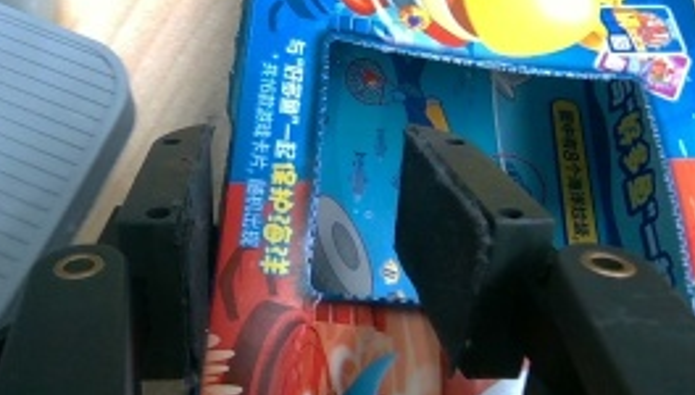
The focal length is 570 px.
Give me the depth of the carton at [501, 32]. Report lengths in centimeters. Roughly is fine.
The carton at [501, 32] sits about 13 centimeters away.
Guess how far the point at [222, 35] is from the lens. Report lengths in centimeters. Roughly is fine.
I'd say 15 centimeters.
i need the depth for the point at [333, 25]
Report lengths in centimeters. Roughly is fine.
That's 11 centimeters.
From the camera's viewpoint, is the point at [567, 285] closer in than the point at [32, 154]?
yes
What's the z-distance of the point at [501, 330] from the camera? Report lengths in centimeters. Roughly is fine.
8 centimeters, roughly.
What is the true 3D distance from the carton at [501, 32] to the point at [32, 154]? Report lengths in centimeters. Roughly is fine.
Looks like 10 centimeters.
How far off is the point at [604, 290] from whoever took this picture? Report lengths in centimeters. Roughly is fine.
Roughly 7 centimeters from the viewpoint.
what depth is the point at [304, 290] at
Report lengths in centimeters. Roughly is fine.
Maybe 9 centimeters.
